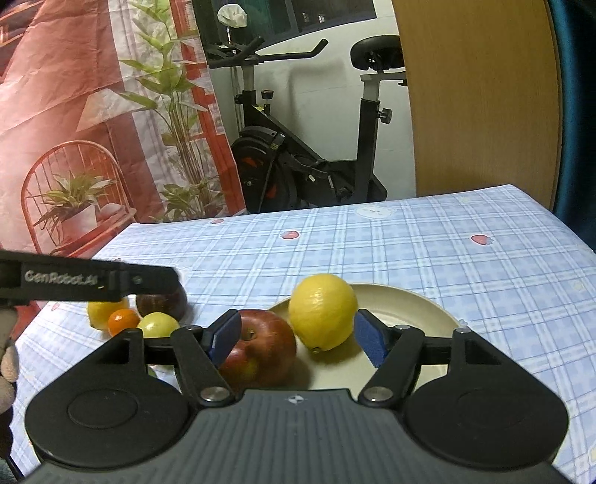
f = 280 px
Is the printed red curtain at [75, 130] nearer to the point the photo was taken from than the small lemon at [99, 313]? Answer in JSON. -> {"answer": false}
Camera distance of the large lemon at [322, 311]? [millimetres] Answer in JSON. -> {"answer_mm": 196}
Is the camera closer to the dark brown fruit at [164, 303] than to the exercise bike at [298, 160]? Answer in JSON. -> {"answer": true}
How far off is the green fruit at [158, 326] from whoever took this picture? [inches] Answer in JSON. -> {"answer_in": 8.6}
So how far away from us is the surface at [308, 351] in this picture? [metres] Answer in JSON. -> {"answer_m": 0.216}
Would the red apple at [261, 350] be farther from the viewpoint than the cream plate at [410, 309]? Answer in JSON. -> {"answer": false}
